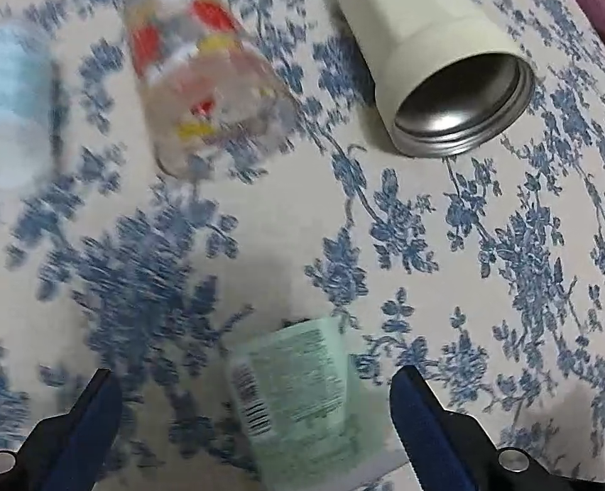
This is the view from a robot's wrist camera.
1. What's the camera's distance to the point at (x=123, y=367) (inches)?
Roughly 6.7 in.
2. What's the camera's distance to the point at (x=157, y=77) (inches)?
Roughly 6.5 in.
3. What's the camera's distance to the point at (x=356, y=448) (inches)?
Roughly 5.5 in.
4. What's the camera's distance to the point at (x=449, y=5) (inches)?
Roughly 7.6 in.
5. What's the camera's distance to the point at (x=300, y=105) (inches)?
Roughly 9.5 in.
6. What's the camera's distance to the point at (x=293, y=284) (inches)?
Roughly 8.0 in.
